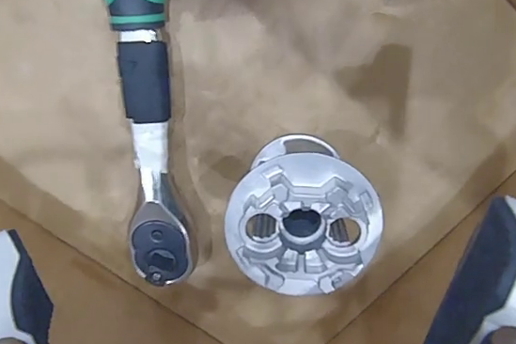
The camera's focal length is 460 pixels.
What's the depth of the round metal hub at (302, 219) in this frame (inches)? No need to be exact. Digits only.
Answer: 7
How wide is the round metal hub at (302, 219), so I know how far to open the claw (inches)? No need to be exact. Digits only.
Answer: 2
